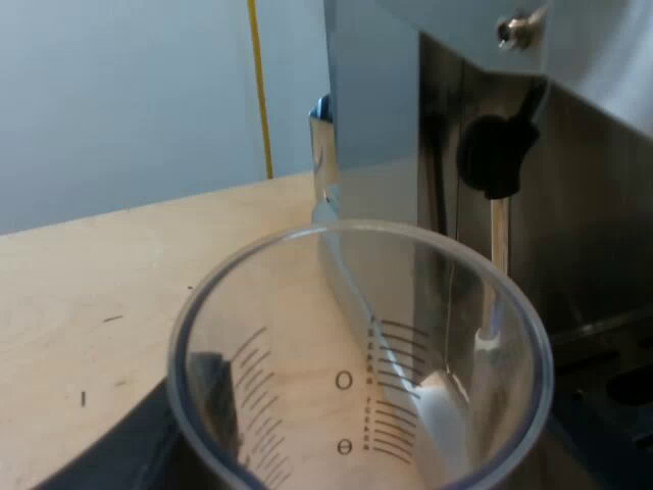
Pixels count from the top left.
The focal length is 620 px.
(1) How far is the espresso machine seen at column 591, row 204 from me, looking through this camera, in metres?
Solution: 0.273 metres
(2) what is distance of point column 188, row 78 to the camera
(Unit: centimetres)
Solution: 93.1 centimetres
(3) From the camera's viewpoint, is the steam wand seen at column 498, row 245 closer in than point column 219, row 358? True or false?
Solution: false
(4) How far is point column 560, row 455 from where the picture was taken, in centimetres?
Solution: 8.1 centimetres
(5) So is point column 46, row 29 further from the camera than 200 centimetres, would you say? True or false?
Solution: false
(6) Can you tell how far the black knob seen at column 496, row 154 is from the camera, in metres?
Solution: 0.225 metres
